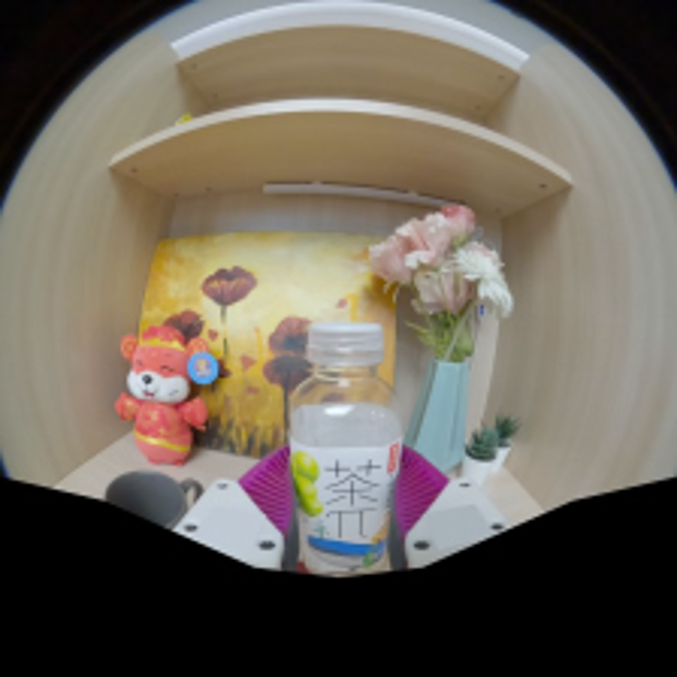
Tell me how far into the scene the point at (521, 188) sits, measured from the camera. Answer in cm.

around 29.9 cm

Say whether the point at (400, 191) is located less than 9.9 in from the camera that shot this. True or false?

false

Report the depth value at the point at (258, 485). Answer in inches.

around 3.9 in

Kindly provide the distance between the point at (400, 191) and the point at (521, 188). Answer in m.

around 0.227 m

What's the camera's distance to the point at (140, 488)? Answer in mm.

around 167 mm

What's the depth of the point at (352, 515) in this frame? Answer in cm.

around 10.7 cm

